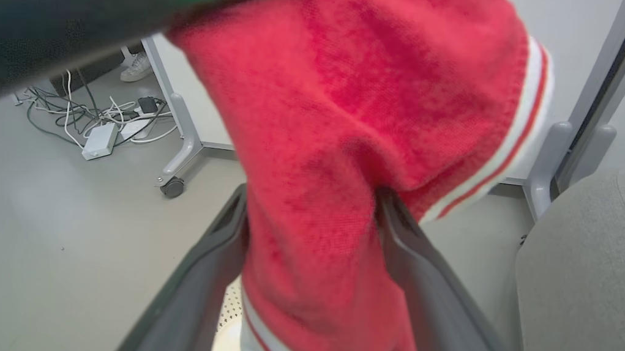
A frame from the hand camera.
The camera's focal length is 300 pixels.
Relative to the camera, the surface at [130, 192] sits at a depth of 36.2 inches.
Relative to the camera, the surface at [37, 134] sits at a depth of 50.7 inches.
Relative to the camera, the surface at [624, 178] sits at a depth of 13.1 inches.
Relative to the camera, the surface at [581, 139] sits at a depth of 23.7 inches.
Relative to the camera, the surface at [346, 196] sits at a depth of 3.4 inches.
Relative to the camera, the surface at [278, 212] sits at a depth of 3.2 inches.
